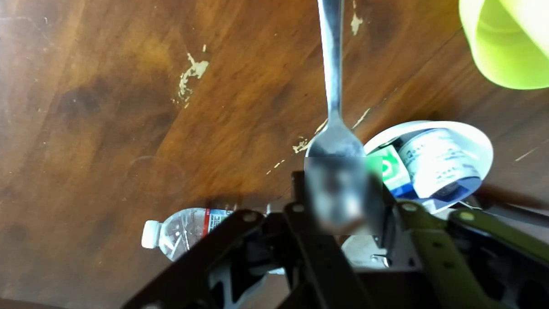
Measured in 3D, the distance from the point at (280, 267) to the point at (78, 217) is 34 cm.
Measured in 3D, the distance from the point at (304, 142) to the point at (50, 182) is 26 cm.
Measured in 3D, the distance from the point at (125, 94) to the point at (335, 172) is 19 cm.
